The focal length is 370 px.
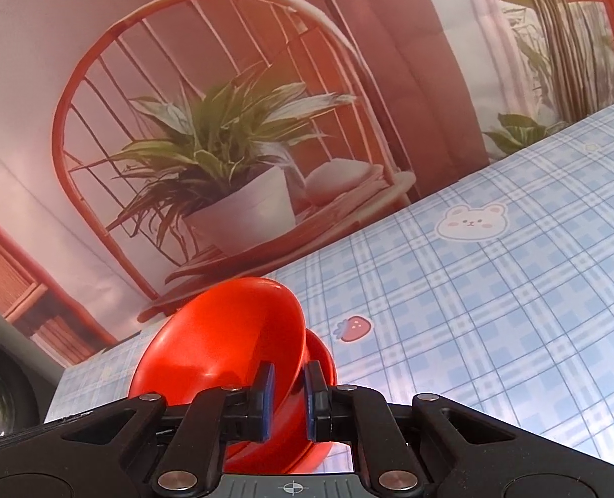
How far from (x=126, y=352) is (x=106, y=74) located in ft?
1.147

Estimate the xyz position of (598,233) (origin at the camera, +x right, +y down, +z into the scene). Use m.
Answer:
(0.223, -0.018, 0.222)

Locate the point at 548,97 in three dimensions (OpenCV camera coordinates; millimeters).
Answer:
(343, -223, 422)

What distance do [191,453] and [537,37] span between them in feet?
1.808

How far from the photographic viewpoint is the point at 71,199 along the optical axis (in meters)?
0.436

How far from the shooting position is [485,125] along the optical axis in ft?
1.468

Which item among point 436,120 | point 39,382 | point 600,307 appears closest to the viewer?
point 600,307

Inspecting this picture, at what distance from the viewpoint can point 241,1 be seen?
0.334m

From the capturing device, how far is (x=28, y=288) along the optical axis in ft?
1.635

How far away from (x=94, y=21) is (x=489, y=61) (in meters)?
0.473

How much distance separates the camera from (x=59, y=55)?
1.071ft

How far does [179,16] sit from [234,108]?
0.128 m

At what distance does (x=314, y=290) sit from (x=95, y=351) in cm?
47.5

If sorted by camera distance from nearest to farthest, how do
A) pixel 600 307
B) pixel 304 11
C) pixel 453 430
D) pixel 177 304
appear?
1. pixel 453 430
2. pixel 600 307
3. pixel 304 11
4. pixel 177 304

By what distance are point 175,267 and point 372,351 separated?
14.01 inches

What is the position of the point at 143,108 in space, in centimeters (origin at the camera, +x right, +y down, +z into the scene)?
(-18.7, -16.7, 38.6)

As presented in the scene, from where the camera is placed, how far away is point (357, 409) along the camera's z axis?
0.085 metres

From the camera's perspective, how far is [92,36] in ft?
1.062

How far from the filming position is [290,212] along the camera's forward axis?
0.485m

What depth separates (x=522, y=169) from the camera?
323 mm

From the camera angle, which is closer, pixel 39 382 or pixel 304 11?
pixel 304 11

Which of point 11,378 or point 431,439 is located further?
point 11,378
